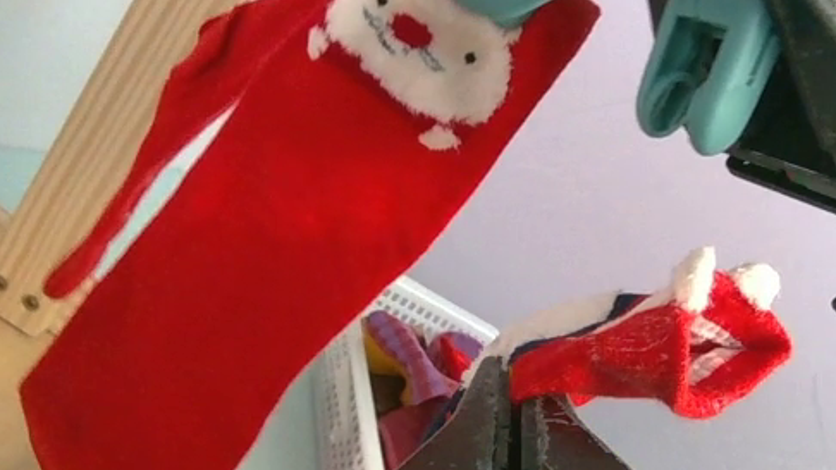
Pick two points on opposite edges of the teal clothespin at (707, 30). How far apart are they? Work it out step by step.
Real span ~ 2.2 cm
Edge pixels: (662, 14), (777, 55)
Apparent span = sqrt((777 - 662)**2 + (55 - 14)**2) = 122 px
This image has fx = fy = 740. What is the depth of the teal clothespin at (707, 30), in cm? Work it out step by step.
Distance from the camera = focal length * real span / apparent span = 740 * 2.2 / 122 = 13.3 cm
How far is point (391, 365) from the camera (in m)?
0.57
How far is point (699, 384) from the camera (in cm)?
12.5
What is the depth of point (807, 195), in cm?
17.3
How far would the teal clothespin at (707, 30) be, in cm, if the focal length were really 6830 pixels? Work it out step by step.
Distance from the camera = focal length * real span / apparent span = 6830 * 2.2 / 122 = 123.2 cm
